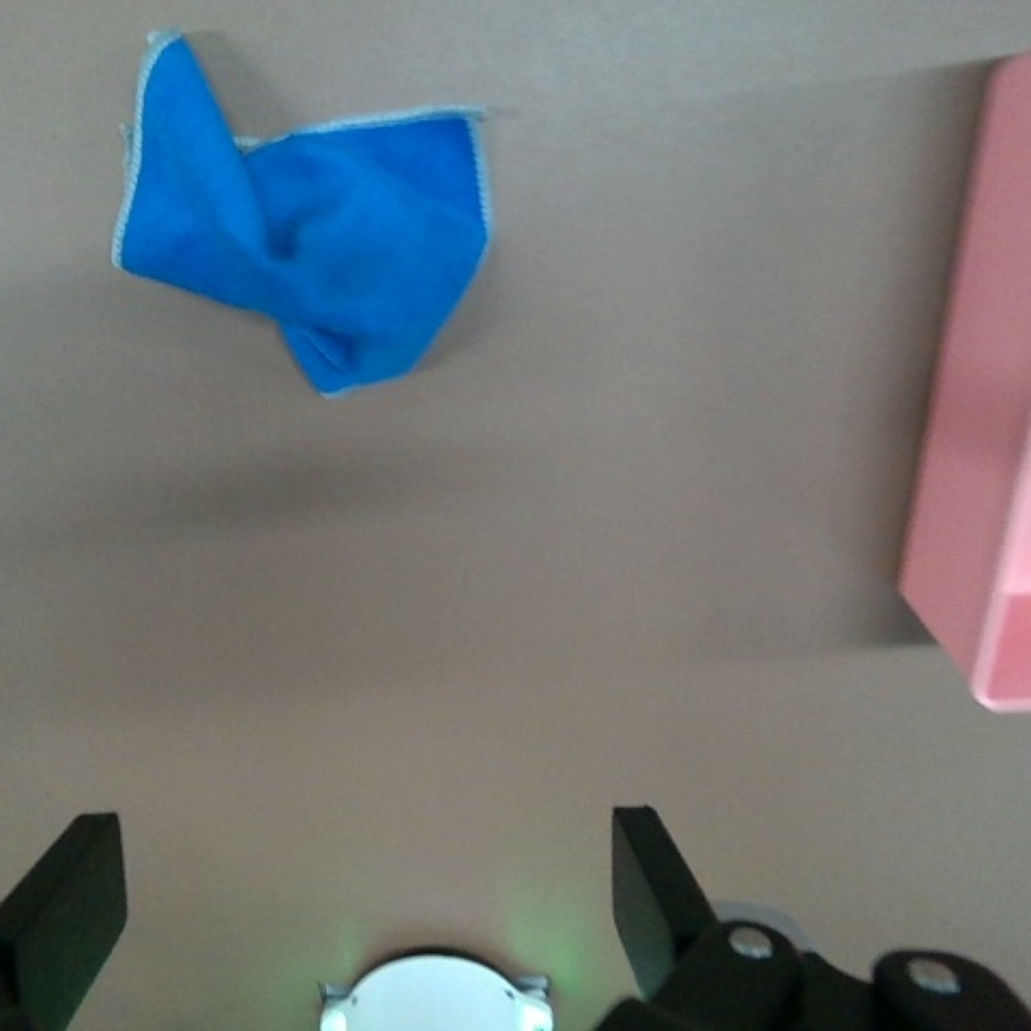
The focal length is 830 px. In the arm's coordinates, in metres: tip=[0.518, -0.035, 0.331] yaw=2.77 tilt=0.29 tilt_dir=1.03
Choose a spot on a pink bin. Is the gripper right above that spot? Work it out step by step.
Pink bin: at (1006, 559)
Spot straight below the gripper: (430, 389)
Error right in the image: about 0.282 m
Error up in the image: about -0.058 m
Image right, in the arm's axes = (cos(yaw), sin(yaw)) = (cos(2.77), sin(2.77)) = (-0.932, 0.363)
Image up, in the arm's axes = (-sin(yaw), cos(yaw)) = (-0.363, -0.932)
Move = error right * image right + error up * image up = 0.282 * (-0.932, 0.363) + (-0.058) * (-0.363, -0.932) = (-0.242, 0.156) m
New position = tip + move = (0.518, -0.035) + (-0.242, 0.156) = (0.276, 0.121) m
Distance to move = sqrt((-0.242)^2 + 0.156^2) = 0.288 m
Lined up (within 0.02 m)? 0.288 >= 0.02, so no
